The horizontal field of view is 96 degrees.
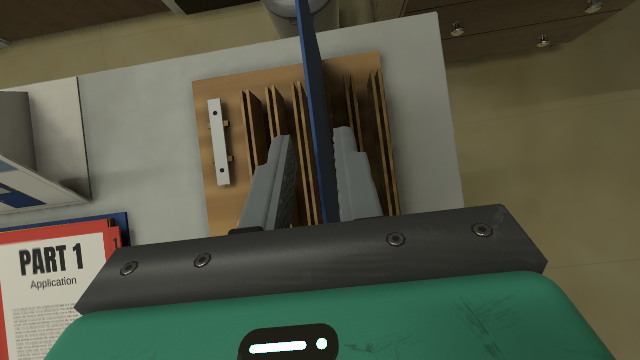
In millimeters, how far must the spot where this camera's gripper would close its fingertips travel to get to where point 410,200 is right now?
270

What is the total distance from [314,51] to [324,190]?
0.494ft

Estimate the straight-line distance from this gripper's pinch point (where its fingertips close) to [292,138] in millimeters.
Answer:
243

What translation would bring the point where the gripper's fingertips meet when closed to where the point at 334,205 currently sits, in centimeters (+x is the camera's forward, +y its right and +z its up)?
(10.6, 1.7, -4.3)

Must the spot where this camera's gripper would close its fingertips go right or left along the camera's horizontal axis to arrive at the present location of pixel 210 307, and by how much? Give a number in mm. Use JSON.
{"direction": "left", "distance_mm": 21}

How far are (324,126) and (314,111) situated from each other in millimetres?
85

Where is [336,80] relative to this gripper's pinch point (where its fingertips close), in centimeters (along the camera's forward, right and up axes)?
(23.3, 2.6, 11.8)

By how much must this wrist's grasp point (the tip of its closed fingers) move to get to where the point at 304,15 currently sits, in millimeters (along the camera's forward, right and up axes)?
(44, -8, 100)

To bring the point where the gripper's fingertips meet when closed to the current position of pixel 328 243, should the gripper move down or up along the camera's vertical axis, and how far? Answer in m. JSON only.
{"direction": "down", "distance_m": 0.035}

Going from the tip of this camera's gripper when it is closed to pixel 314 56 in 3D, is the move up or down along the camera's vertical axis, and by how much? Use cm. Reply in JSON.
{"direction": "up", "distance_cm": 9.2}

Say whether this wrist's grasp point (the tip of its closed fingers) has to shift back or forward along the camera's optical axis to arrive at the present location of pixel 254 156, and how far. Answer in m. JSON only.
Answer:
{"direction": "forward", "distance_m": 0.186}

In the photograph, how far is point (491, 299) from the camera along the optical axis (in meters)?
0.055

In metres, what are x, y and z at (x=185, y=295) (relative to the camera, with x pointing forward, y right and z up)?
(0.068, -0.032, -0.027)

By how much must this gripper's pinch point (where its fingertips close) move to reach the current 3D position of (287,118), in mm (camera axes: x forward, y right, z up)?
(238, -42, 67)

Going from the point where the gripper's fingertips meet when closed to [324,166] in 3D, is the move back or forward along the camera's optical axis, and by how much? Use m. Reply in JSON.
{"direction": "forward", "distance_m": 0.048}

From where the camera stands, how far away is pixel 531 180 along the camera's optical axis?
1118 millimetres

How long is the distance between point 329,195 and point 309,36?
12.8cm

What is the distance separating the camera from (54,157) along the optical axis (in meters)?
0.440

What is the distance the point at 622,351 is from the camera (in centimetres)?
108.6

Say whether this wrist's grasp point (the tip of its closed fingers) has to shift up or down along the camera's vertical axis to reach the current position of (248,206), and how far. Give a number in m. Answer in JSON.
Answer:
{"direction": "down", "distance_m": 0.029}
